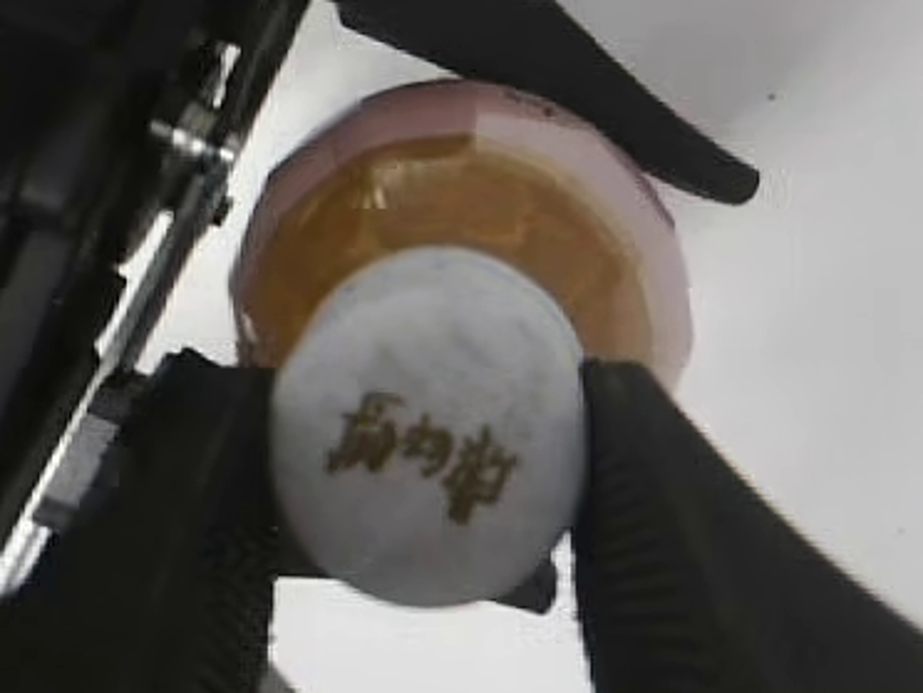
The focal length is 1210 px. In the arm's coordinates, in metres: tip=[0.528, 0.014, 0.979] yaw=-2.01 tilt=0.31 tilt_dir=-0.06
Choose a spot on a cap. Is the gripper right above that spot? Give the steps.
Cap: pixel (428, 423)
Where the gripper would land: (430, 459)
Gap right in the image ≈ 0.001 m
Gap up in the image ≈ 0.007 m
Image right, in the arm's axes = (cos(yaw), sin(yaw)) = (cos(-2.01), sin(-2.01)) = (-0.425, -0.905)
Image up, in the arm's axes = (-sin(yaw), cos(yaw)) = (0.905, -0.425)
Move = gap right × image right + gap up × image up = 0.001 × (-0.425, -0.905) + 0.007 × (0.905, -0.425) = (0.006, -0.004) m
New position = tip + move = (0.528, 0.014) + (0.006, -0.004) = (0.534, 0.010) m
Length of the move = √(0.006² + (-0.004)²) = 0.007 m
Lined up (within 0.02 m)? 0.007 < 0.02, so yes
